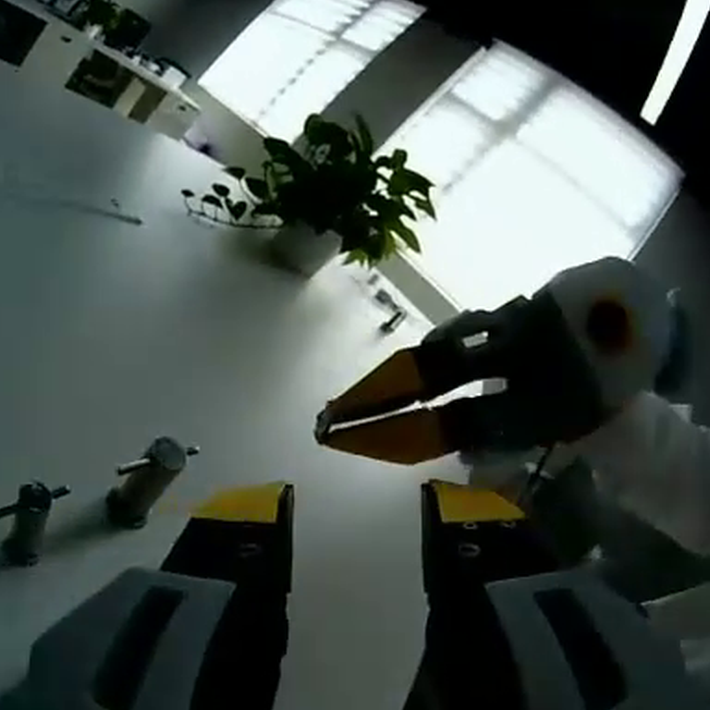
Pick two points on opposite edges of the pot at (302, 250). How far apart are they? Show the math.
True span ≈ 13.4 cm
Edges: (273, 243), (332, 257)
Apparent span = sqrt((332 - 273)^2 + (257 - 243)^2) = 61 px
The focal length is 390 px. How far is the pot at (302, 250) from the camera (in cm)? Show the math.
Depth = focal length * true span / apparent span = 390 * 13.4 / 61 = 85.7 cm
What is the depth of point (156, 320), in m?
0.344
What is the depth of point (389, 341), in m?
0.984
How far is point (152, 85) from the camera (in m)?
2.642
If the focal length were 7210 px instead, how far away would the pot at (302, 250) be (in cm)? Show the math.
Depth = focal length * true span / apparent span = 7210 * 13.4 / 61 = 1583.8 cm
